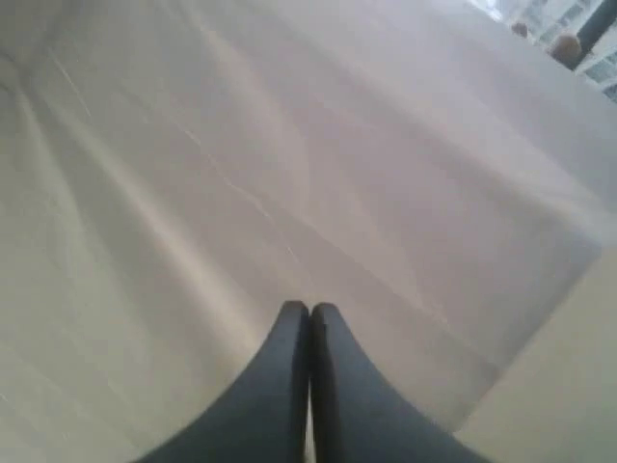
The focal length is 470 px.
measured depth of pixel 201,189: 0.780m
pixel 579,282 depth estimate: 0.705m
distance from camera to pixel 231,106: 0.778m
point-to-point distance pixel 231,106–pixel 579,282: 0.596m
